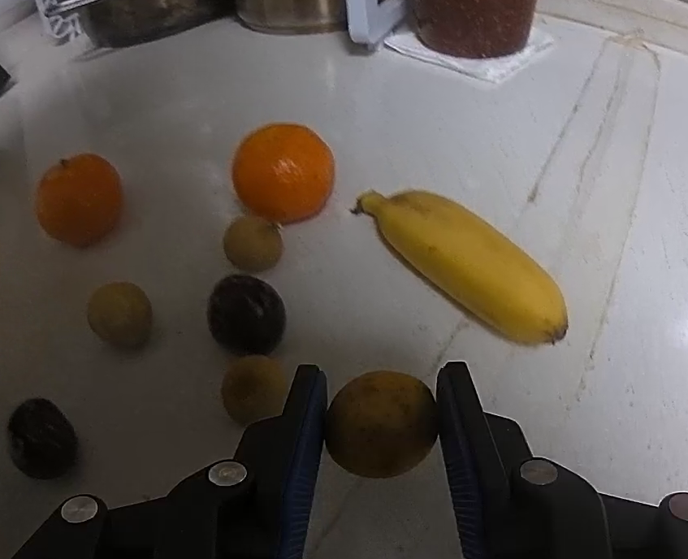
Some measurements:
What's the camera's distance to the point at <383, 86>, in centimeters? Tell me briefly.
The camera is 30.3 cm from the point at <383, 86>.
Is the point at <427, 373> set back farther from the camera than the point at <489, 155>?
No.
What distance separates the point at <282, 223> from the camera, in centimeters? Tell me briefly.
Around 22.1 cm.
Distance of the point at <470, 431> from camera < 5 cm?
No.
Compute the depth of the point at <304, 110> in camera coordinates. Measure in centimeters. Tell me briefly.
The camera is 29.1 cm from the point at <304, 110>.
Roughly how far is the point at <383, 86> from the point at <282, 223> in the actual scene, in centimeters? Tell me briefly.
~13.8 cm
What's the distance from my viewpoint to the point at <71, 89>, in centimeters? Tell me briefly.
I'd estimate 36.9 cm.
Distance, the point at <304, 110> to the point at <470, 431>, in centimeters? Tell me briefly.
Straight line: 24.3 cm.
